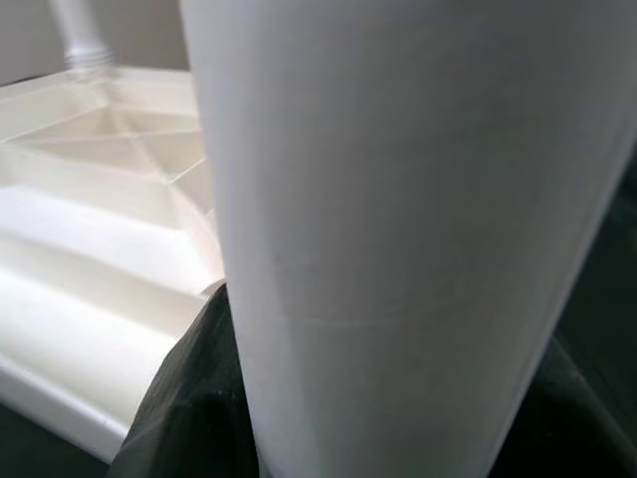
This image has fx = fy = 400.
**Point to a leg, then give the depth in centimetres.**
(398, 249), 5.3 centimeters

